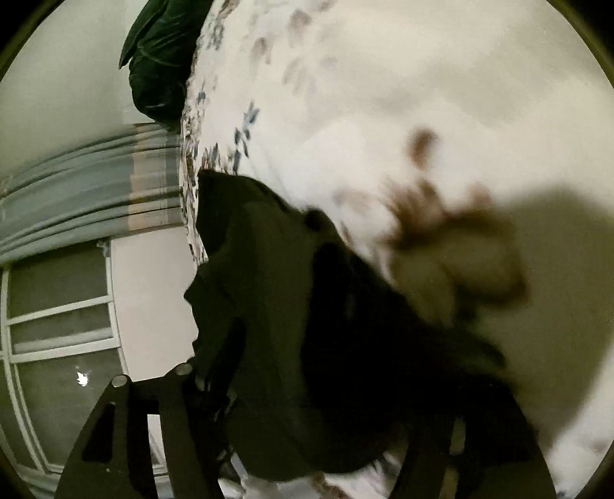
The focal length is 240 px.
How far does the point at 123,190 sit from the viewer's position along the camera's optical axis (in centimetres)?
111.6

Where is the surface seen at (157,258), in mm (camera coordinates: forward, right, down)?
(1108, -815, 1)

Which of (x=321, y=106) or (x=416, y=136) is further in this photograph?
(x=321, y=106)

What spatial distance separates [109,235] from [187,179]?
84.6cm

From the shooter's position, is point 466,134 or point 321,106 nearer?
point 466,134

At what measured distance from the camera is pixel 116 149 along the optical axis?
114.4 cm

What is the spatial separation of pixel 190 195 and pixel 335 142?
25.98 inches

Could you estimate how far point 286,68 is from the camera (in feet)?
0.433

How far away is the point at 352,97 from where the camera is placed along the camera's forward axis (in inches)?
3.69

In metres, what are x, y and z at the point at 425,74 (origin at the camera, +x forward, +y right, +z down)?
(0.060, 0.046, -0.071)

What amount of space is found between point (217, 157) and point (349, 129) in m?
0.295

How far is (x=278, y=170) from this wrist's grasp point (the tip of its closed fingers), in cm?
11.4

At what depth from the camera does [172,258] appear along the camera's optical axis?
3.727ft

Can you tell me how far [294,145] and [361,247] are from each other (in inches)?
3.31

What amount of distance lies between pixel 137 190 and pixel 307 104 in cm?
152.2

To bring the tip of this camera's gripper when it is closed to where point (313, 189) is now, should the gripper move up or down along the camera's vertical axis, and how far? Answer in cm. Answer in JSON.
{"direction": "up", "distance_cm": 7.8}

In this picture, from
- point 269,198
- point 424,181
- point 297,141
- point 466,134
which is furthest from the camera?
point 269,198

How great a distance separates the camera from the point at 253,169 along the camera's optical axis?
215 millimetres

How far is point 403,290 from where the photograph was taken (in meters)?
0.096

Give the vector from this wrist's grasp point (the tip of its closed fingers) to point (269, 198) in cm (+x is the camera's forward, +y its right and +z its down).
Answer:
(5.7, -3.0, -8.6)

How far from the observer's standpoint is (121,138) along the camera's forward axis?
117.5cm

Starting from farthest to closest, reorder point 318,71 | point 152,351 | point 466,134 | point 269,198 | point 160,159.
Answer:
point 160,159 > point 152,351 > point 269,198 > point 318,71 > point 466,134

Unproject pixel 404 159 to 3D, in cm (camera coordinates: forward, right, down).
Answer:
(8.2, 4.0, -4.0)

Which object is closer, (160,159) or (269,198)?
(269,198)

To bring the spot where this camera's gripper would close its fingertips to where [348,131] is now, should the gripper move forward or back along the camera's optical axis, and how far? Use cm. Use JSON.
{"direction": "back", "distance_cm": 2.6}

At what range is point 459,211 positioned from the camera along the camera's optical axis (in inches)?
2.68
